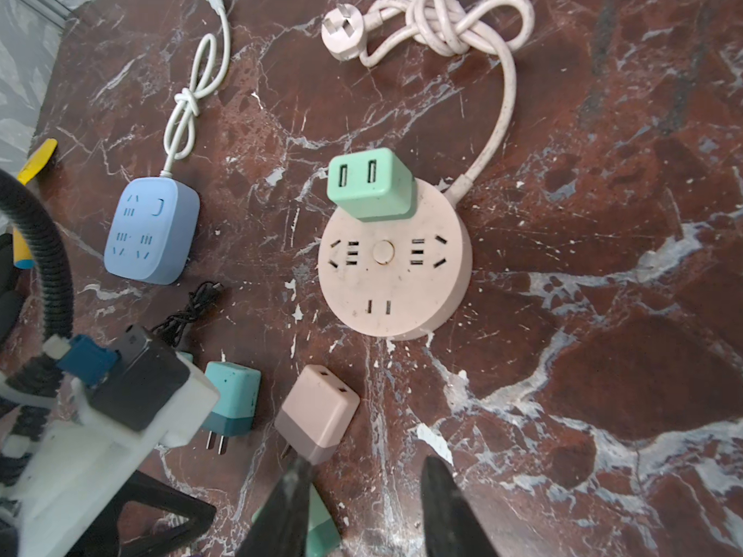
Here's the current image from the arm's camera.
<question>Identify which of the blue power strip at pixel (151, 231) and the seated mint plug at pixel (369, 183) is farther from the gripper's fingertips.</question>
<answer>the blue power strip</answer>
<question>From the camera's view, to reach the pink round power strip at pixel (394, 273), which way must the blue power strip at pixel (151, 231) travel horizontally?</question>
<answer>right</answer>
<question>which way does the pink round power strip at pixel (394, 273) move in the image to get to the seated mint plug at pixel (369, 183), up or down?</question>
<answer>up</answer>
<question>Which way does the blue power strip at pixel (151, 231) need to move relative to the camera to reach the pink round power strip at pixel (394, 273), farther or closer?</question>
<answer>closer</answer>
